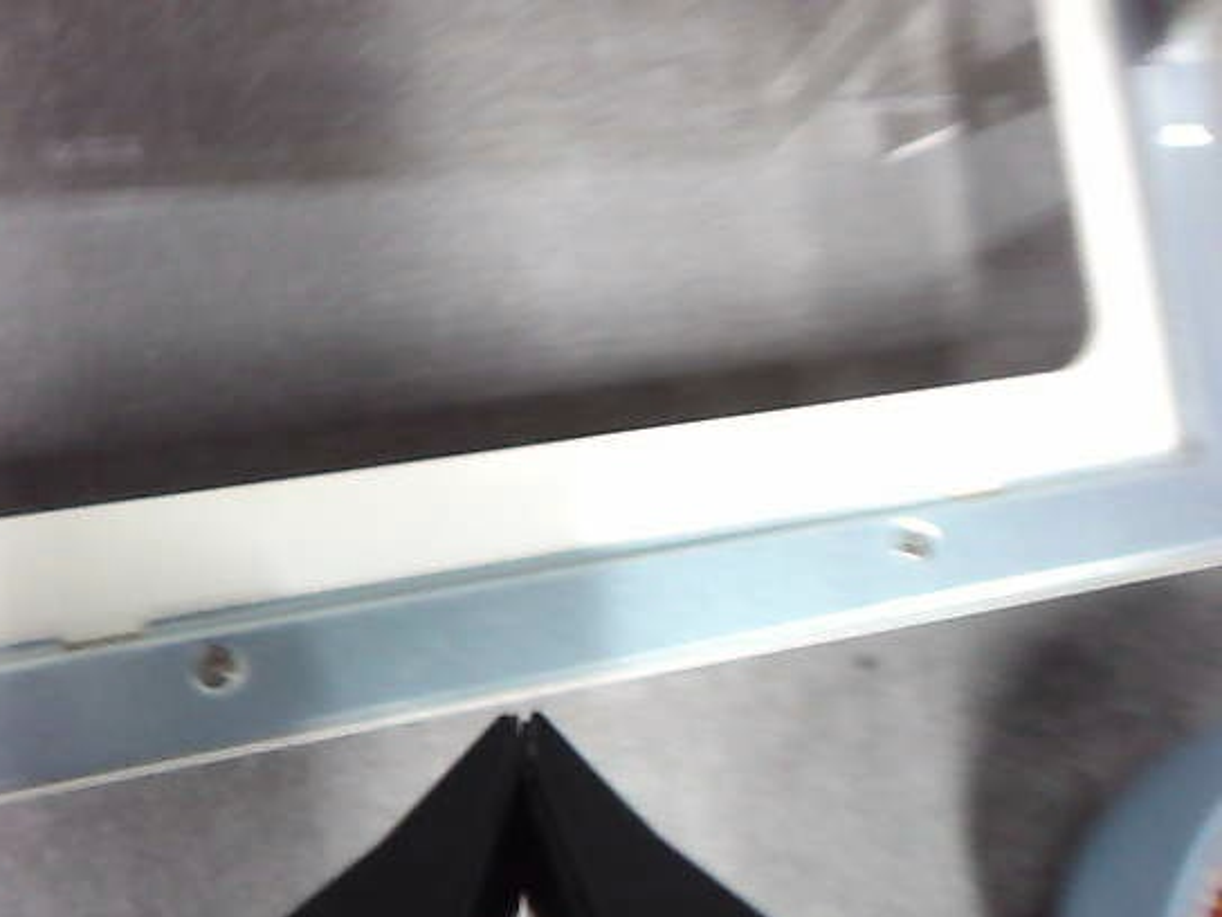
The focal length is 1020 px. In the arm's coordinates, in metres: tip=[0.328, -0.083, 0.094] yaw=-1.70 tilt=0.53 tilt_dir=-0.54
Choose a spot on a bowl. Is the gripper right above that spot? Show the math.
Bowl: at (1155, 852)
Where the gripper would land: (432, 740)
Offset right in the picture ≈ 0.134 m
Offset up in the picture ≈ -0.022 m
Picture right, in the arm's axes = (cos(yaw), sin(yaw)) = (cos(-1.70), sin(-1.70)) = (-0.129, -0.992)
Picture up, in the arm's axes = (-sin(yaw), cos(yaw)) = (0.992, -0.129)
Move = offset right × picture right + offset up × picture up = 0.134 × (-0.129, -0.992) + (-0.022) × (0.992, -0.129) = (-0.039, -0.130) m
Target = tip + move = (0.328, -0.083) + (-0.039, -0.130) = (0.289, -0.213) m
Distance to move = √((-0.039)² + (-0.130)²) = 0.136 m
Lined up (within 0.02 m)? 0.136 ≥ 0.02, so no
